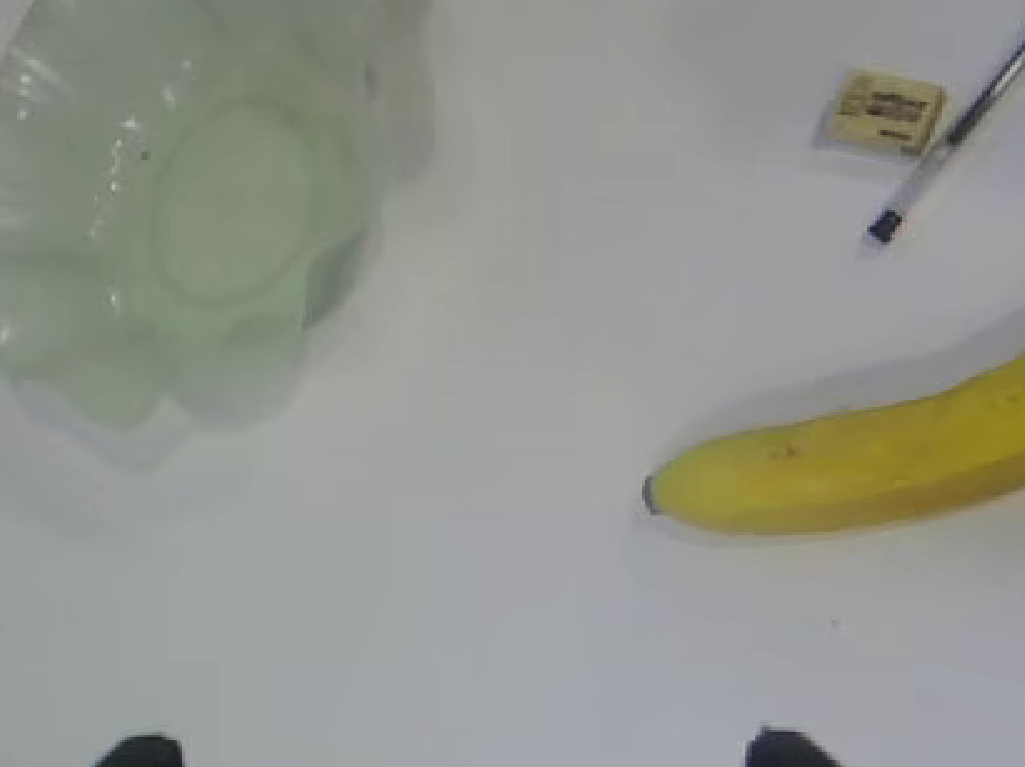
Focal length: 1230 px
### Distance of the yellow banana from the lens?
Maybe 36.0 cm.

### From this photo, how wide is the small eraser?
About 3.4 cm across.

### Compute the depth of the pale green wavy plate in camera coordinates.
Close to 54.5 cm.

